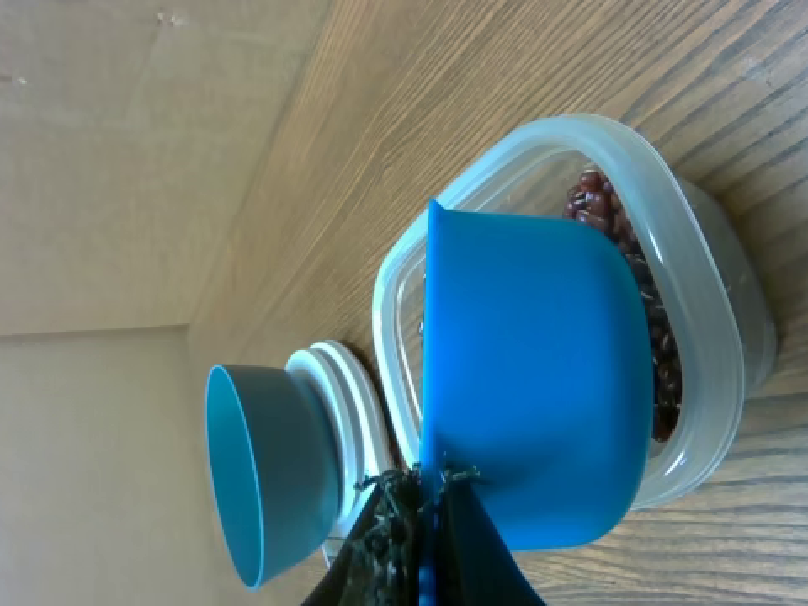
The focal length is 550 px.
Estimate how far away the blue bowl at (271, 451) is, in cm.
38.3
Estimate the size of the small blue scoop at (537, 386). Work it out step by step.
Actual size ≈ 7.1 cm
Edges: (532, 548), (543, 218)
Apparent size = √((543 − 532)² + (548 − 218)²) = 330 px
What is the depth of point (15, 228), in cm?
65.8
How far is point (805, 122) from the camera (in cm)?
16.6
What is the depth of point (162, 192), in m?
0.66
